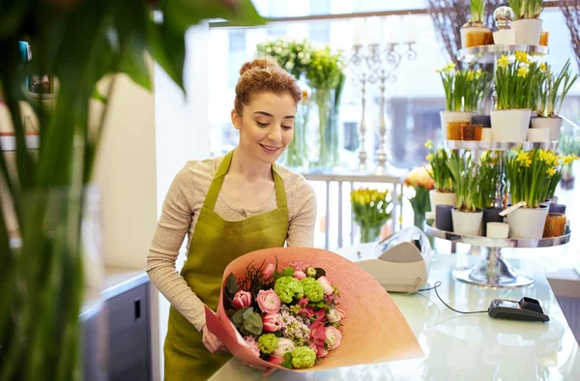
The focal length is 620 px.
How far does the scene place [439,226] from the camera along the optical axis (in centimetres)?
248

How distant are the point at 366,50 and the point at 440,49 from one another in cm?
52

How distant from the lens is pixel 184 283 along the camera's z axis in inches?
72.7

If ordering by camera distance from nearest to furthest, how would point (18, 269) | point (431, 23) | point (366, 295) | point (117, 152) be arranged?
point (18, 269), point (366, 295), point (117, 152), point (431, 23)

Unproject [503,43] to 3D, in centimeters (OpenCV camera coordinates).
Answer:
(84, -58, 244)

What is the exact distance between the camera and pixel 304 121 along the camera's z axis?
13.5 ft

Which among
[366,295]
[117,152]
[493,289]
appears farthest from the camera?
[117,152]

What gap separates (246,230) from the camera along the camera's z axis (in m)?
1.88

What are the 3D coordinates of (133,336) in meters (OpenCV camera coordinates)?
(-0.74, 0.69, 2.90)

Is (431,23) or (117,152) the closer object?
(117,152)

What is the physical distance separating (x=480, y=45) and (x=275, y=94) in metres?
1.07

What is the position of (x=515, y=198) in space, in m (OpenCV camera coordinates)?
(0.86, 0.03, 2.36)

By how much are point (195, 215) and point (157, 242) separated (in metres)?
0.14

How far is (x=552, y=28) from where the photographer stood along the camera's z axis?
3764mm

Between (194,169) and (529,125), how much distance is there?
136 centimetres

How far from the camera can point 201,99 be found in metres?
3.46

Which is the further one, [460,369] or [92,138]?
[460,369]

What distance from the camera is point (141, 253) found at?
122 inches

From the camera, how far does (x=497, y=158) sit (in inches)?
97.6

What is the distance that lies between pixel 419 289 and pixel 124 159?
161cm

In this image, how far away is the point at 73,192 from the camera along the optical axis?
1.53 feet

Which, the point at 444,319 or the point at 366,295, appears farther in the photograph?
the point at 444,319

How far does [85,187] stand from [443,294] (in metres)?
1.91
